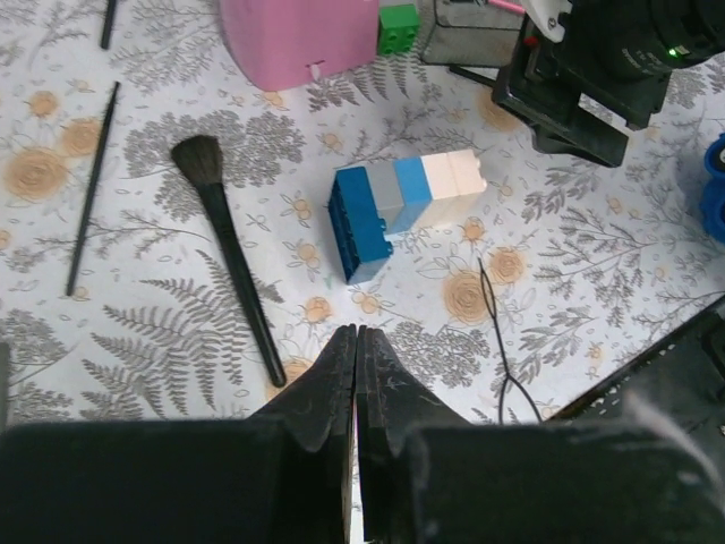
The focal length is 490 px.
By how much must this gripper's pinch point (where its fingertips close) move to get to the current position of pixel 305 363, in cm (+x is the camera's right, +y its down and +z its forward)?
(-4.0, 4.4, 19.4)

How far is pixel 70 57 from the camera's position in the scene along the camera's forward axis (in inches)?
14.59

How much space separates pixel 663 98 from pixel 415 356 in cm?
22.7

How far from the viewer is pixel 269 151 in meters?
0.377

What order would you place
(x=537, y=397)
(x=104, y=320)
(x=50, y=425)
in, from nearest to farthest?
(x=50, y=425), (x=104, y=320), (x=537, y=397)

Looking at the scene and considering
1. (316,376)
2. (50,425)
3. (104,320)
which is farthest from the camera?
(104,320)

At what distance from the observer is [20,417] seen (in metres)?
0.308

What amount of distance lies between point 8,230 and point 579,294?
424 mm

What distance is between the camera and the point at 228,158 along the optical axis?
0.371m

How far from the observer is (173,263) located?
1.133ft

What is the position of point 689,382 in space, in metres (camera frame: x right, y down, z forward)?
(0.263, 0.089, 0.384)

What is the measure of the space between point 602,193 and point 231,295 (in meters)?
0.319

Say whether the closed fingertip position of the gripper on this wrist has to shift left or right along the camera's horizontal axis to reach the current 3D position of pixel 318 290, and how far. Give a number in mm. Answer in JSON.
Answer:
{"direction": "left", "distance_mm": 32}

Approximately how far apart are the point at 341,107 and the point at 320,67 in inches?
1.34

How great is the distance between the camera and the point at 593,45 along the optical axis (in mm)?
254

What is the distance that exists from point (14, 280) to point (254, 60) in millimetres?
227

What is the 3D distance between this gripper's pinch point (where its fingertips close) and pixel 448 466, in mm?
118

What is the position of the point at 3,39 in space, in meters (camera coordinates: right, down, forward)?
(-0.268, -0.174, 0.366)

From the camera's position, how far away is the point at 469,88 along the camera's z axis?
16.54 inches

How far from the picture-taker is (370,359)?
0.109m

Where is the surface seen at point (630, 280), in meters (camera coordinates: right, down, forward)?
(0.223, 0.007, 0.400)

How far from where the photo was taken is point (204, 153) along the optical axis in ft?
1.149

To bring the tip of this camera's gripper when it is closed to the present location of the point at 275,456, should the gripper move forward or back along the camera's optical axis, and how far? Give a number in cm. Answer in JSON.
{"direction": "back", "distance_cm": 11.5}

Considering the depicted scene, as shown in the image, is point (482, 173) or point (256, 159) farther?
point (482, 173)

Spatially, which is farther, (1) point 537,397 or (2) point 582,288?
(2) point 582,288

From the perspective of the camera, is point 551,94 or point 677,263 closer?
point 551,94

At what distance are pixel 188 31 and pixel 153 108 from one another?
7.4 centimetres
